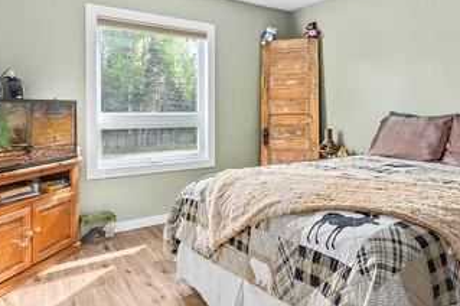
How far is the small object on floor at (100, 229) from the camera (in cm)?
328.1
